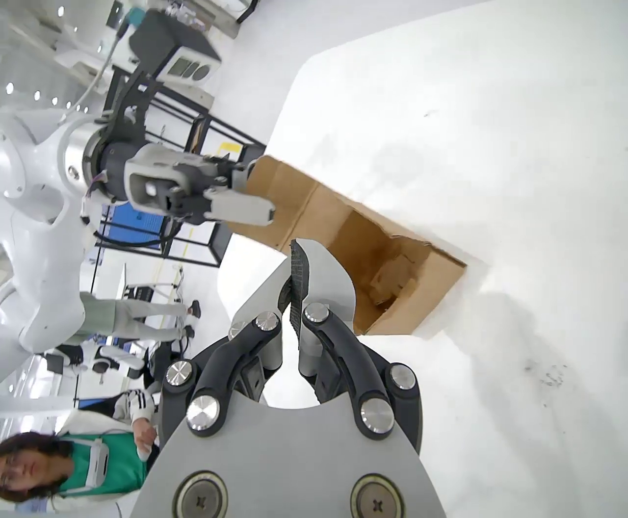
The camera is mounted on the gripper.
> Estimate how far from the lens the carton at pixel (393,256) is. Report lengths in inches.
approximately 9.7 in
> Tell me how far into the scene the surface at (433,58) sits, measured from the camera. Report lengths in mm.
approximately 266 mm
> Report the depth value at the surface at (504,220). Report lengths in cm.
approximately 19.0 cm
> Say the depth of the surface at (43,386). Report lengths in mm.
approximately 3352 mm
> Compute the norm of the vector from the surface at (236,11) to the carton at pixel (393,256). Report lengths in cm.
approximately 411.1 cm
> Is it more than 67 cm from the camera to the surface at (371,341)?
no
